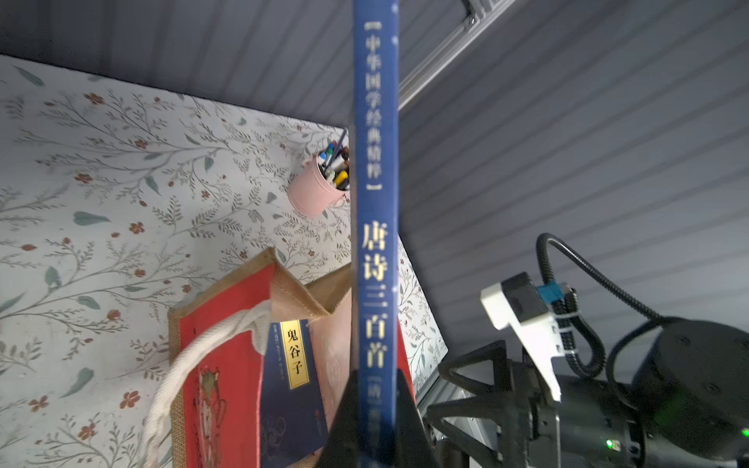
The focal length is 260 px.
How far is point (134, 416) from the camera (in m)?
0.295
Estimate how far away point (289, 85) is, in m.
0.583
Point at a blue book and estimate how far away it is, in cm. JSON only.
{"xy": [373, 127], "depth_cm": 5.5}
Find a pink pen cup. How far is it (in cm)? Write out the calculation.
Pixel: (313, 194)
Endpoints: (296, 177), (327, 206)
Size in pixels = sqrt((327 - 296)**2 + (206 - 177)**2) = 42 px
Real size ~ 8.4 cm
Distance = focal length * real size / size in pixels = 260 * 8.4 / 42 = 52.0 cm
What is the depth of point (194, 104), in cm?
49.0
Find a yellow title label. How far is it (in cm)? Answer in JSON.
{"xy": [295, 328], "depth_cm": 39.8}
